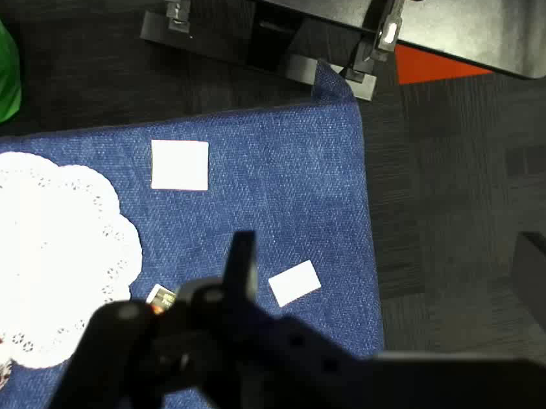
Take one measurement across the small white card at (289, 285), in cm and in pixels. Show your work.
Actual size ≈ 5.9 cm
Edge pixels: (273, 293), (316, 273)
Apparent size = √((316 − 273)² + (293 − 273)²) = 47 px
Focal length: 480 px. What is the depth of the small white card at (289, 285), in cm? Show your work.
Distance = focal length × actual size ÷ apparent size = 480 × 5.9 ÷ 47 = 60.3 cm
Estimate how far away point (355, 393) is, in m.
0.076
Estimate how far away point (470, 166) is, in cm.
143.4
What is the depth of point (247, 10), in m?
1.237
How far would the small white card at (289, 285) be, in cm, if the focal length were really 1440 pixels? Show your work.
Distance = focal length × actual size ÷ apparent size = 1440 × 5.9 ÷ 47 = 180.8 cm
